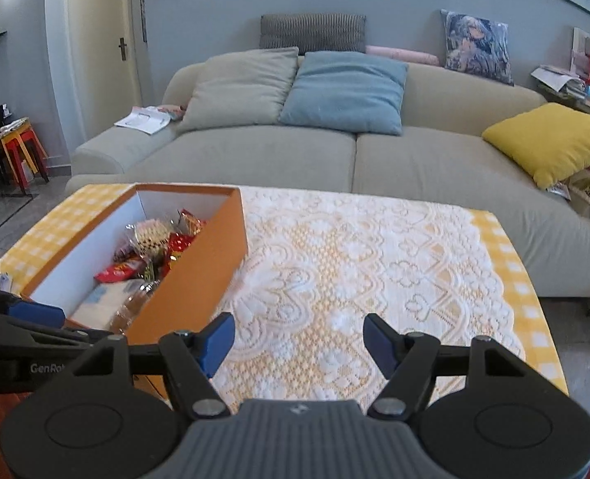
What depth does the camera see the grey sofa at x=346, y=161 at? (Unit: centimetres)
From the lens, the grey sofa at x=346, y=161 is about 85.7 centimetres away.

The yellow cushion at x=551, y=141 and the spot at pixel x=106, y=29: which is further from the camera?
For the yellow cushion at x=551, y=141 versus the spot at pixel x=106, y=29, the deeper object is the spot at pixel x=106, y=29.

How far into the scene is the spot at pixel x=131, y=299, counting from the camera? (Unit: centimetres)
From where the picture was taken, the spot at pixel x=131, y=299 is about 35.0 centimetres away.

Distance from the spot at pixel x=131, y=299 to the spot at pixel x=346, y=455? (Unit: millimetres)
In the real scene, the spot at pixel x=346, y=455 and the spot at pixel x=131, y=299 are separated by 378 millimetres, point to point.

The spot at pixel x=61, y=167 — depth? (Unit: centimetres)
In camera coordinates, the spot at pixel x=61, y=167 has a depth of 204.5 centimetres.

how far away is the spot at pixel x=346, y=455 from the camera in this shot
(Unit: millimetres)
The range from the camera to the spot at pixel x=346, y=455 is 42 millimetres.

